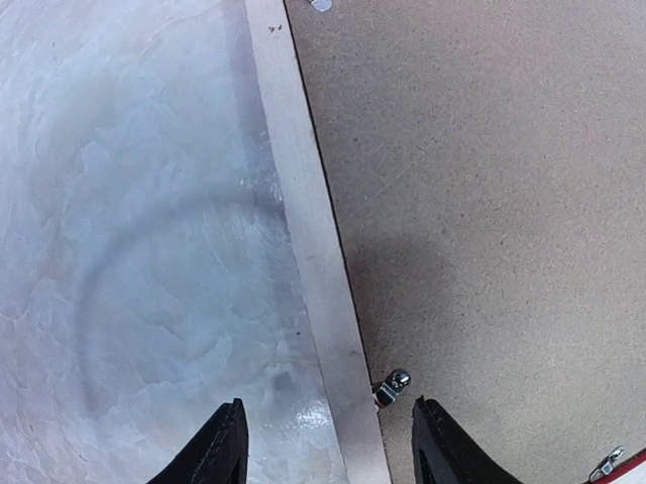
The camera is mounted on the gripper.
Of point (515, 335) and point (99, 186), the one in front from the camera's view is point (515, 335).
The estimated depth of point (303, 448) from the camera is fourteen centimetres.
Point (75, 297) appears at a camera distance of fourteen centimetres.
